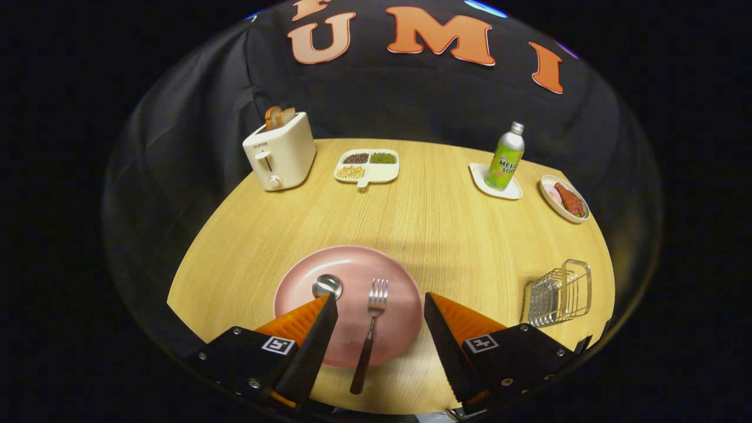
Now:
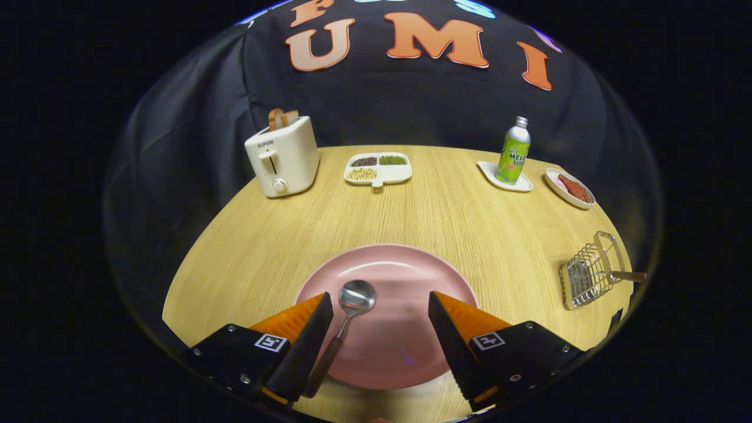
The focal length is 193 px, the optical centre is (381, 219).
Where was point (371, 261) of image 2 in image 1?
[344, 259]
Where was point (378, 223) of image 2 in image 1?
[357, 223]
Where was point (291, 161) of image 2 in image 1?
[285, 159]
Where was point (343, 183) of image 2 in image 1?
[333, 179]
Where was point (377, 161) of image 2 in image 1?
[368, 158]
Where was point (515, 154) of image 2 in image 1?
[505, 162]
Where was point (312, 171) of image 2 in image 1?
[306, 167]
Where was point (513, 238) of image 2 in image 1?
[483, 248]
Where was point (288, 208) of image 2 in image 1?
[281, 203]
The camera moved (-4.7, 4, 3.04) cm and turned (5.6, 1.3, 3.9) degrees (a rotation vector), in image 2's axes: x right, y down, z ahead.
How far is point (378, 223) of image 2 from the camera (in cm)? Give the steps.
Match in image 1: (357, 223)
Lens distortion: small
With the camera's turn undone = (357, 223) rotated by (-5.6, -1.3, -3.9) degrees = (353, 244)
Disparity in x = 353 - 378 = -25 px
Pixels from centre = 353 - 381 = -28 px
Depth = (focal length · move right - pixels from centre · move ahead) / disparity = (193 · (-4.7) - (-28) · 3.04) / (-25) = (-907.1 - (-85.12)) / (-25) = -821.98 / (-25) = 32.9 cm
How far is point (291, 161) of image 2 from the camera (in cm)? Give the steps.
Match in image 1: (285, 159)
Lens distortion: too large to triangulate
Estimated depth ≈ 35.7 cm
